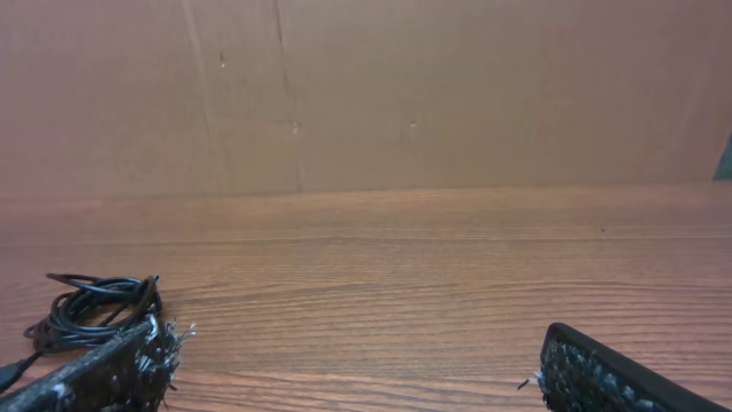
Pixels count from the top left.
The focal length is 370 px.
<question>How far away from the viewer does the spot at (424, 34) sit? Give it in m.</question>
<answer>0.536 m</answer>
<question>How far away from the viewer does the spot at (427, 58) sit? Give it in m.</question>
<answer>0.549 m</answer>
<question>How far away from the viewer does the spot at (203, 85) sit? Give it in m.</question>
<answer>0.596 m</answer>
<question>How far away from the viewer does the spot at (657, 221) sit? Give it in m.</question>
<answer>0.484 m</answer>
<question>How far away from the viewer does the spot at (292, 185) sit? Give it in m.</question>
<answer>0.654 m</answer>
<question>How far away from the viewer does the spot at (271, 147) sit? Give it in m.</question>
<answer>0.628 m</answer>
